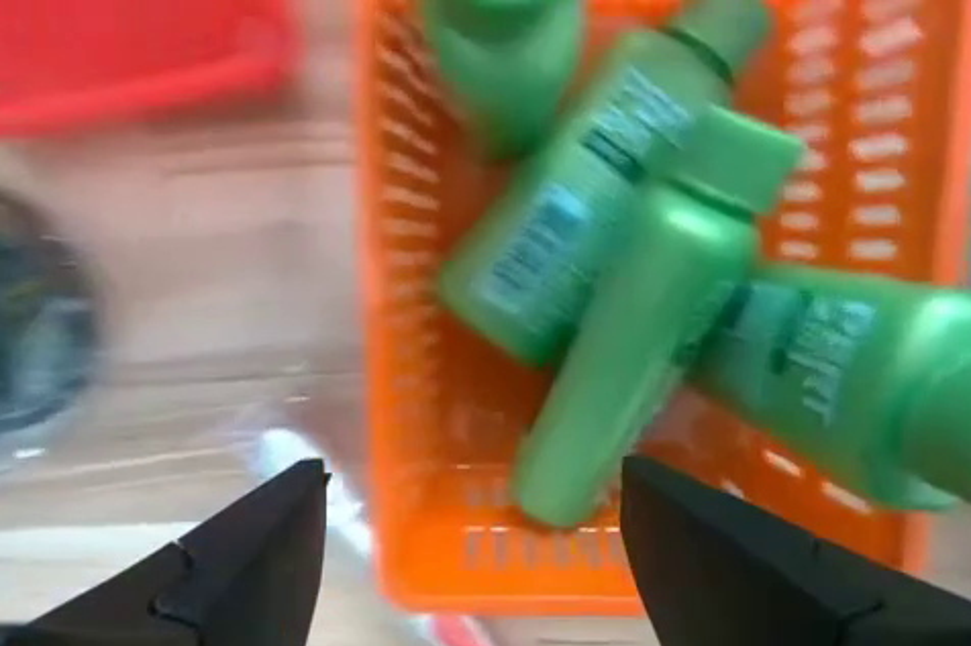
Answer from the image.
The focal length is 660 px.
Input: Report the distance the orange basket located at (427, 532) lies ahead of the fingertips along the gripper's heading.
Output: 4.1 centimetres more.
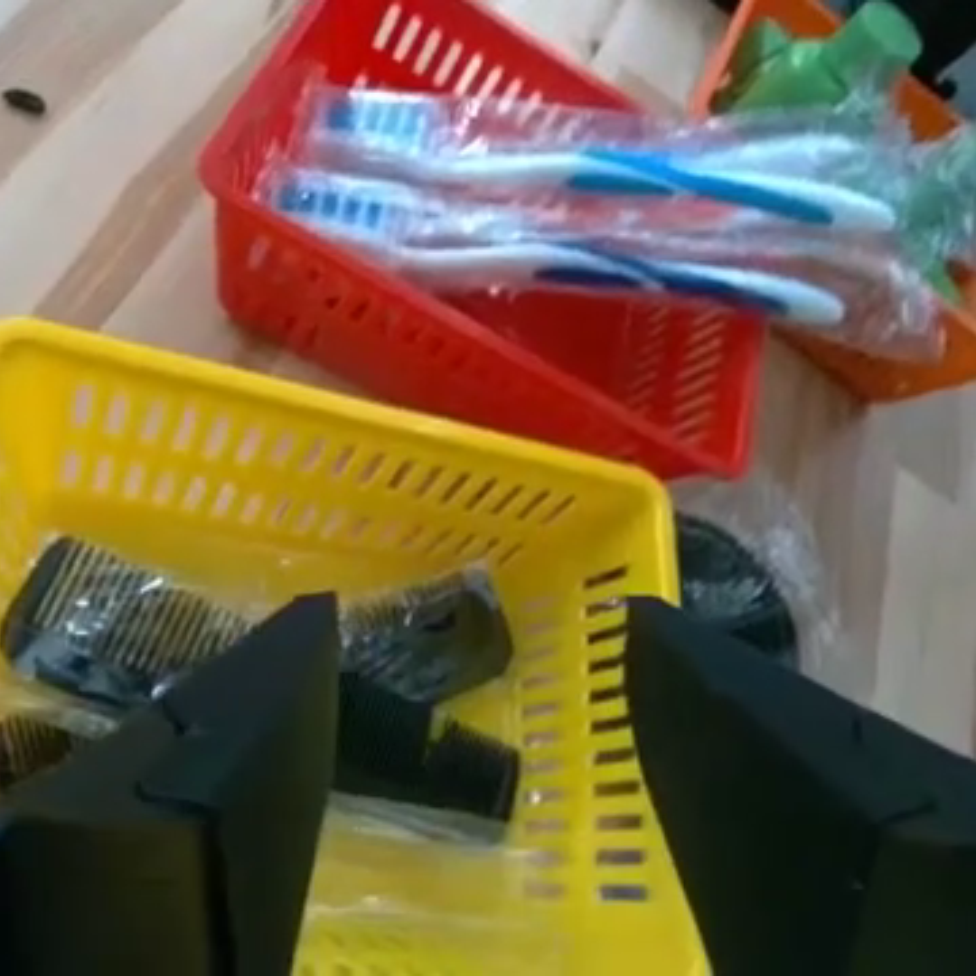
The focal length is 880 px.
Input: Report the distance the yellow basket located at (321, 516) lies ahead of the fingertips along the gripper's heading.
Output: 10.4 centimetres more.
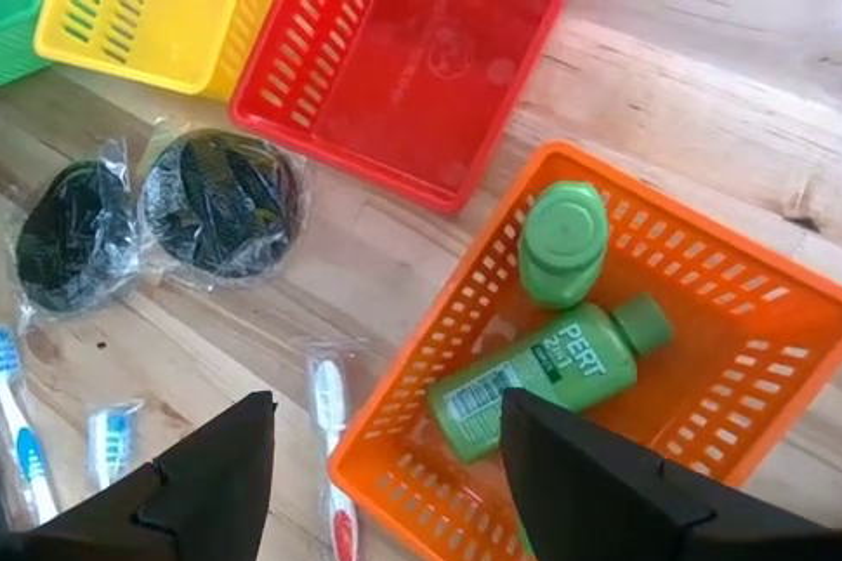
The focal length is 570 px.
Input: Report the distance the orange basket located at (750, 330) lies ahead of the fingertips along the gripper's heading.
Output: 10.2 centimetres more.
